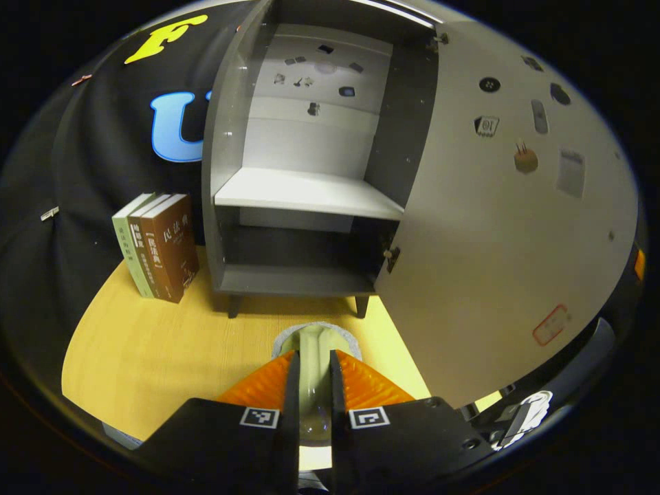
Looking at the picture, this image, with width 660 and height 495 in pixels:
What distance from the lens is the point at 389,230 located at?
45.9cm

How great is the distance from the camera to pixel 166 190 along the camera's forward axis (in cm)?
61.1

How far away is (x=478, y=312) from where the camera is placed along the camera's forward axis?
0.22 meters

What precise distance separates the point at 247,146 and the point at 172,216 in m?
0.29

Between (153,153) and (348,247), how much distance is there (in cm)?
76.7

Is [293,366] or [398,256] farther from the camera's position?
[398,256]

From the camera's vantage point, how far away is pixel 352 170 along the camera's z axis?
0.61 meters

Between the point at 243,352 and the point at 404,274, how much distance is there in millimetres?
371

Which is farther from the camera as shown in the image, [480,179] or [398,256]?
[398,256]

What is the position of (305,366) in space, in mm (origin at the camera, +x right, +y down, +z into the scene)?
(-14, 84, 117)

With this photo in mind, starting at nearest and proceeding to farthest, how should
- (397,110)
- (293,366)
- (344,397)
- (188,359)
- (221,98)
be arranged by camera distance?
1. (344,397)
2. (293,366)
3. (221,98)
4. (188,359)
5. (397,110)

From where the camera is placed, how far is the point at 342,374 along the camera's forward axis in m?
0.10

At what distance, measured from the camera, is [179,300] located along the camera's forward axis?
0.44 m

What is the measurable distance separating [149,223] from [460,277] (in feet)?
1.79

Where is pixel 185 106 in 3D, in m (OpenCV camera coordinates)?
(-0.464, -0.545, 0.465)

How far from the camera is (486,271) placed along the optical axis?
0.22m

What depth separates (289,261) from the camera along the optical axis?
19.82 inches

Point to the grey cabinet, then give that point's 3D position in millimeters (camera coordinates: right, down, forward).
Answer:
(295, 192), at (-62, -114, 386)
